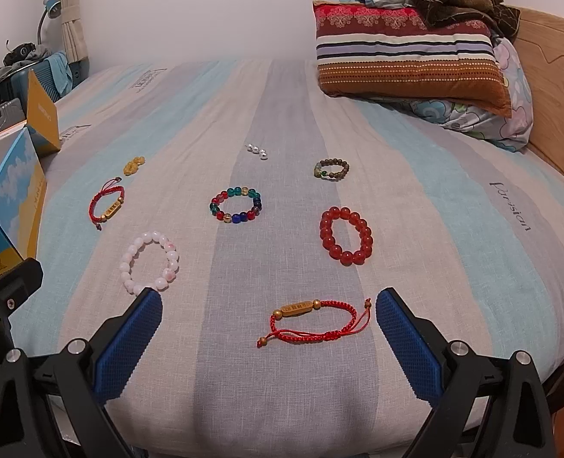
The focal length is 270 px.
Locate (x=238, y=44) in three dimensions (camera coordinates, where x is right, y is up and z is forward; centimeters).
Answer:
(-19.7, 86.9, 102.4)

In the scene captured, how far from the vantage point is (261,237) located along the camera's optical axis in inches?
11.32

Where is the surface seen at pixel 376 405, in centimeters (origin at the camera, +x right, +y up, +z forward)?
(7.5, -13.8, 16.4)

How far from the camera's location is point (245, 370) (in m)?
0.184

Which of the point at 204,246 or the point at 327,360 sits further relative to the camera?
the point at 204,246

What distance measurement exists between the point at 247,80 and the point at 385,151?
63.3 centimetres

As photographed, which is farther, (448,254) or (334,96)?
(334,96)

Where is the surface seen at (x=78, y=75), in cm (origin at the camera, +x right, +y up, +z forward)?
(-113.6, 84.7, 96.4)

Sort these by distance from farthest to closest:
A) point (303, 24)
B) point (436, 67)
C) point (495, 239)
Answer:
point (303, 24), point (436, 67), point (495, 239)

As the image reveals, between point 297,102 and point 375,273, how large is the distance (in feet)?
1.991

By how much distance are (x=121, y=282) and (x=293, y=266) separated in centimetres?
17.6

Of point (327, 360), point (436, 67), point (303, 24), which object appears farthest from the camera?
point (303, 24)

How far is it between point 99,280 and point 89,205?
5.32 inches

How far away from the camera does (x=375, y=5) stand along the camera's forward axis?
617mm

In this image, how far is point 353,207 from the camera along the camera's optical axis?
33.5cm

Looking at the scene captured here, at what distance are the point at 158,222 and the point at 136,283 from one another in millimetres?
88

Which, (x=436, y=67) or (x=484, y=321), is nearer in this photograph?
(x=484, y=321)

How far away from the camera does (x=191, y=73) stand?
0.913 meters

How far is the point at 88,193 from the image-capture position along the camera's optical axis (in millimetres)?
321

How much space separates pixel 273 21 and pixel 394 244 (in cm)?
118.8

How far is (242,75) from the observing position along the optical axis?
881 mm

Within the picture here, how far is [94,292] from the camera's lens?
213 millimetres

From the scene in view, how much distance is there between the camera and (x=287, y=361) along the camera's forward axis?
0.193 metres
